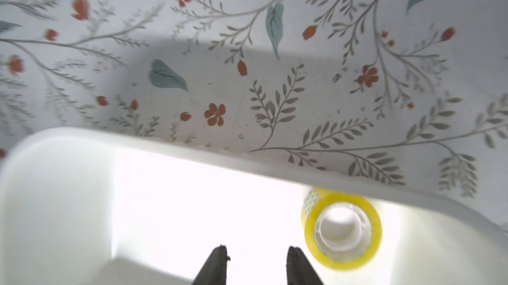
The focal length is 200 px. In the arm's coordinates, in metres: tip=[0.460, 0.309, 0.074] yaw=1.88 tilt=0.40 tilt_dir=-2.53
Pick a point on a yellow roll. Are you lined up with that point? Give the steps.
Yellow roll: at (321, 198)
Spot straight below the gripper: (269, 215)
Error right in the picture ≈ 0.034 m
Error up in the picture ≈ 0.018 m
Picture right, in the arm's axes = (cos(yaw), sin(yaw)) = (cos(1.88), sin(1.88)) = (-0.304, 0.953)
Picture up, in the arm's axes = (-sin(yaw), cos(yaw)) = (-0.953, -0.304)
Move = error right * picture right + error up * picture up = 0.034 * (-0.304, 0.953) + 0.018 * (-0.953, -0.304) = (-0.027, 0.027) m
Goal = tip + move = (0.460, 0.309) + (-0.027, 0.027) = (0.433, 0.336) m
Distance to move = sqrt((-0.027)^2 + 0.027^2) = 0.038 m
Lined up (within 0.02 m)? 0.038 >= 0.02, so no
